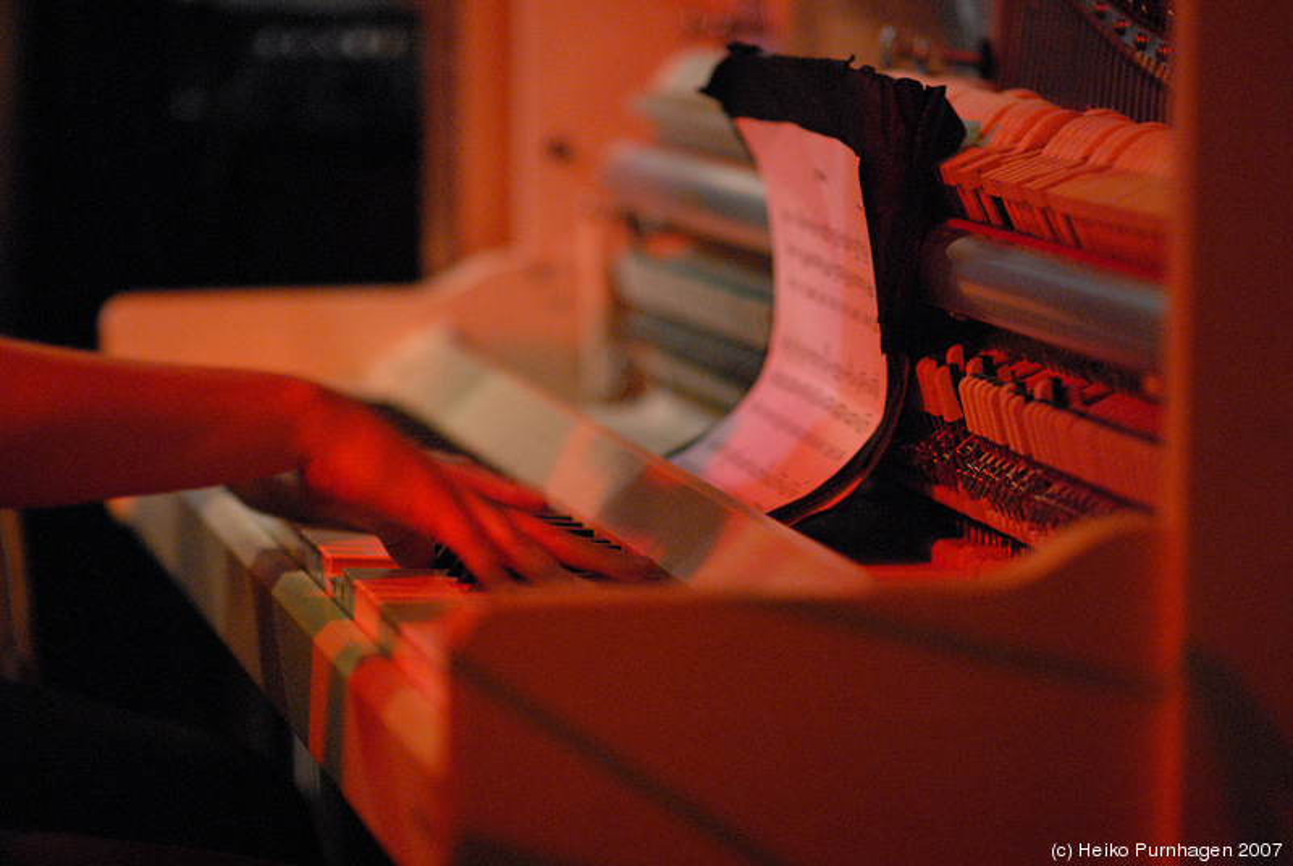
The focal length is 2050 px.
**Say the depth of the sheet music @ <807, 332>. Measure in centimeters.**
141.5 cm.

